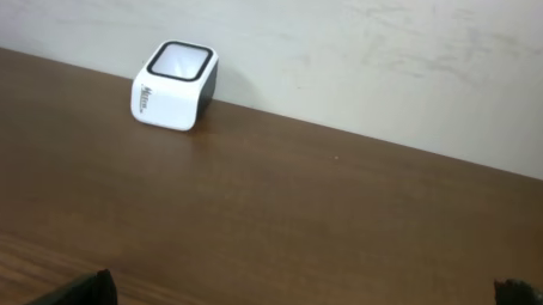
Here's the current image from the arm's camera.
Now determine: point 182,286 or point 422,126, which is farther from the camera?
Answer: point 422,126
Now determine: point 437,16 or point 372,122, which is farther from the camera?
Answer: point 372,122
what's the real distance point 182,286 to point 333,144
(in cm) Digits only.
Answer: 33.5
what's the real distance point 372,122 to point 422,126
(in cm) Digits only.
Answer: 7.9
